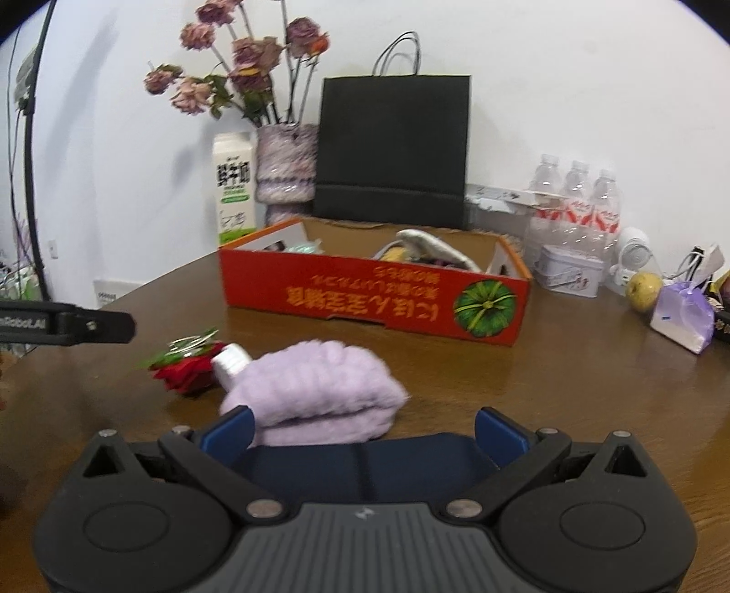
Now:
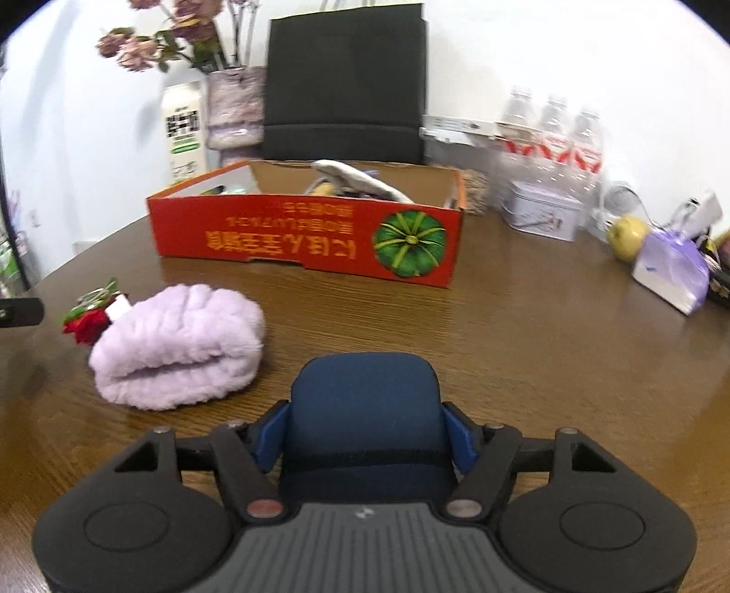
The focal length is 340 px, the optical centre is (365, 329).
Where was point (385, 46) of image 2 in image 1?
[436, 116]
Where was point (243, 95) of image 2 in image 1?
[296, 151]
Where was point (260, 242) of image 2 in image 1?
[345, 301]
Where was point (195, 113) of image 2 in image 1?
[246, 164]
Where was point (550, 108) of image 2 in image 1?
[574, 174]
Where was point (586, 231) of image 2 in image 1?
[604, 286]
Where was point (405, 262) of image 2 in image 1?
[480, 324]
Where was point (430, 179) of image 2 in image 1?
[477, 245]
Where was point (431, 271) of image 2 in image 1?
[500, 332]
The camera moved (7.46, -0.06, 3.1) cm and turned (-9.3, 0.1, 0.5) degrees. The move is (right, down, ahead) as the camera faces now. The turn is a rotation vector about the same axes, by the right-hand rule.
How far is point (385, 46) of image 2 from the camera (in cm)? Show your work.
In image 1: (436, 116)
Lens distortion: too large to triangulate
Estimated depth ≈ 34.4 cm
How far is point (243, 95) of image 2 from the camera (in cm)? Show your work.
In image 1: (296, 151)
Lens distortion: too large to triangulate
Estimated depth ≈ 42.6 cm
